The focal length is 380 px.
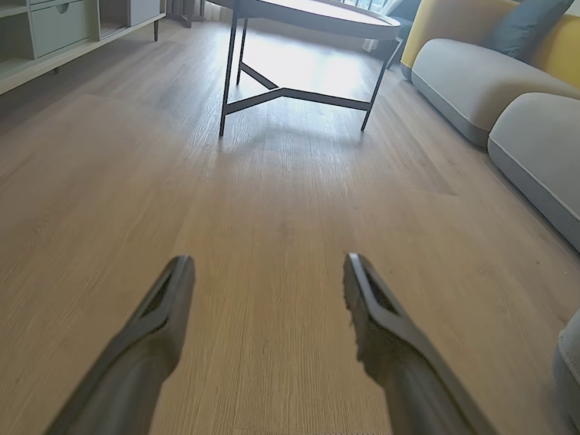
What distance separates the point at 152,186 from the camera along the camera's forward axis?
102.4 cm

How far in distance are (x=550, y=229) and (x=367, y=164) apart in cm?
64.3

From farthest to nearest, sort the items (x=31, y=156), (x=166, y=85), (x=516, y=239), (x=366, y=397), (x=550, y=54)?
(x=550, y=54), (x=166, y=85), (x=516, y=239), (x=31, y=156), (x=366, y=397)

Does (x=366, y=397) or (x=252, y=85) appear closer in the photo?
(x=366, y=397)

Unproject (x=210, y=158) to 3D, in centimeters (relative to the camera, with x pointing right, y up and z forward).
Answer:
(-25.9, 19.1, 121.1)

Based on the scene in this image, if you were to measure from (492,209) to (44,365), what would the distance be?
1.33 meters

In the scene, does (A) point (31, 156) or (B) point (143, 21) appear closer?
(A) point (31, 156)

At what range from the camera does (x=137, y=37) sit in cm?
226.0

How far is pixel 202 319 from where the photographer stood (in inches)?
27.67

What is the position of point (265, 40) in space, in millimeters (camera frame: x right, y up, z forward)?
(-189, 1315, 2783)

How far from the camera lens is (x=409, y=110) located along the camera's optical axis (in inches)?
81.70

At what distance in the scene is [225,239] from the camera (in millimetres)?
905

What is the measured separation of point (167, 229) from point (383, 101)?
5.342ft

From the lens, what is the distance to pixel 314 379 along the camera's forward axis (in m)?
0.65

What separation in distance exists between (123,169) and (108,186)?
0.303 feet

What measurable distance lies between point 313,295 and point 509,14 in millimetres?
2479

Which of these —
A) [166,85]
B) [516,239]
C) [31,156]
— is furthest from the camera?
[166,85]

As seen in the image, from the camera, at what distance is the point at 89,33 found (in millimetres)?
1393

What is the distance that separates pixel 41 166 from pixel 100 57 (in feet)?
3.52

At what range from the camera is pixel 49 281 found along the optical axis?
703 millimetres

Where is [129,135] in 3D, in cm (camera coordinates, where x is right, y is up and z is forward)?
(-53.6, 27.4, 123.5)

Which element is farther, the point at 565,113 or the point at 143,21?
the point at 143,21

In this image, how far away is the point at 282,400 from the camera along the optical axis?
60.2cm
